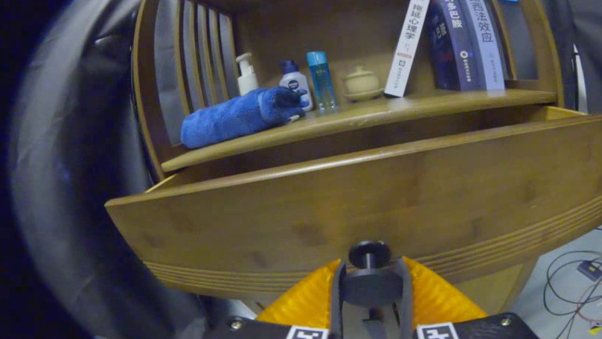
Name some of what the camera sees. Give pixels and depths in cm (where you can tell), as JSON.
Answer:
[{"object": "small lidded pot", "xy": [363, 83], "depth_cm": 44.0}, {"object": "wooden cabinet", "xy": [508, 282]}, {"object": "blue bottle", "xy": [320, 80], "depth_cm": 48.2}, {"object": "countertop", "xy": [367, 114], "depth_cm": 23.5}, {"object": "drawer", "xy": [367, 192], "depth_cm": 13.7}, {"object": "white pump bottle", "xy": [248, 74], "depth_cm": 50.0}]

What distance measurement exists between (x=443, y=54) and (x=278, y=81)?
38.9cm

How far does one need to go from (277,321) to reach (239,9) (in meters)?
0.72

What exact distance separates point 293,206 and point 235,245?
0.07 metres

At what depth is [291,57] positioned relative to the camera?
21.68 inches

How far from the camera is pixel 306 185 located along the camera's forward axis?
0.475ft

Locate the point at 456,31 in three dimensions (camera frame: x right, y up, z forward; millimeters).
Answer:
(226, 262, 271)

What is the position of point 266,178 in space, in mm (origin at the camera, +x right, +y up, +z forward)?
(-22, -6, 150)

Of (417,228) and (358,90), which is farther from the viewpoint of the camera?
(358,90)

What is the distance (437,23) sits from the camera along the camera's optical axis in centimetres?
31.1

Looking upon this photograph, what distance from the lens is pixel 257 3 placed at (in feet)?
1.62

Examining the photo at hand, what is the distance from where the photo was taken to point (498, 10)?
0.20 meters

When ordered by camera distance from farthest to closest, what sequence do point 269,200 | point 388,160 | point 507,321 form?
point 269,200, point 388,160, point 507,321

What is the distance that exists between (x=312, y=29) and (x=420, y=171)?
0.56 m

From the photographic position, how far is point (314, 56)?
1.501ft

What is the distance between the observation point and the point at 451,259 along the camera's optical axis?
14.2cm

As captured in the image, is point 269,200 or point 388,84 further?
point 388,84

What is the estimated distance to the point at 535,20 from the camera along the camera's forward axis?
0.14 meters
